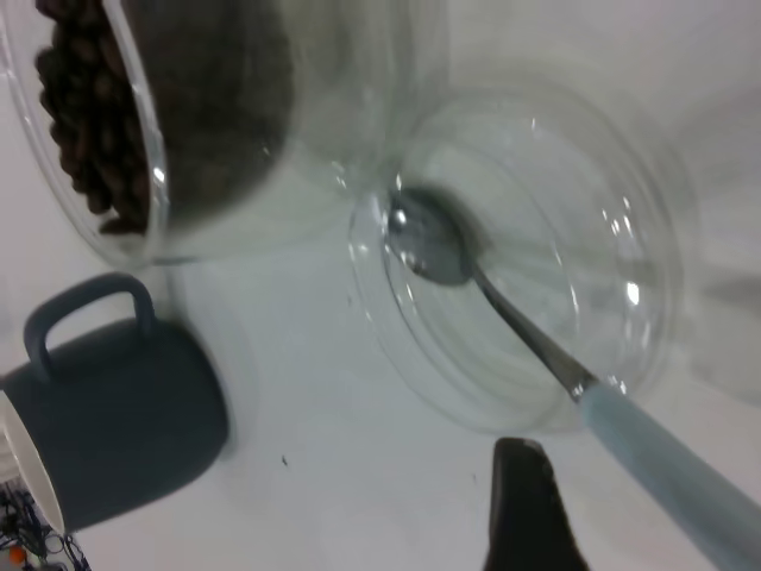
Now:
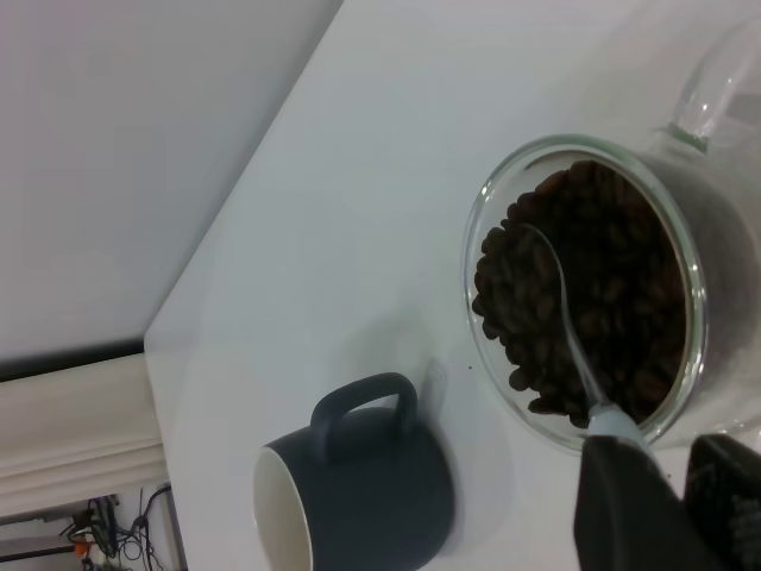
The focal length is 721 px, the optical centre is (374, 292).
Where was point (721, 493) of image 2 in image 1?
on the gripper
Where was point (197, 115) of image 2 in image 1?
out of view
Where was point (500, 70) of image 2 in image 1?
out of view
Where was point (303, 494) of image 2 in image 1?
[26, 421]
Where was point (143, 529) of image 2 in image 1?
hidden
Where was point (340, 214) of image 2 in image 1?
hidden
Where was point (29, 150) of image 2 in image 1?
out of view
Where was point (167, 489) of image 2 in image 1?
hidden
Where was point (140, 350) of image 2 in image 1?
out of view
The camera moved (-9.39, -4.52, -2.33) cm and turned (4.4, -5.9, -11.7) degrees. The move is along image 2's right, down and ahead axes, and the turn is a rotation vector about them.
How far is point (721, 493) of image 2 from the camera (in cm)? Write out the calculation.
Match in image 1: it moves with the camera, so can't triangulate
Depth ≈ 11.5 cm
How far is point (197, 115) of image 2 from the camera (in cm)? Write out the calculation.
Match in image 1: out of view, so can't triangulate
Depth ≈ 52.1 cm
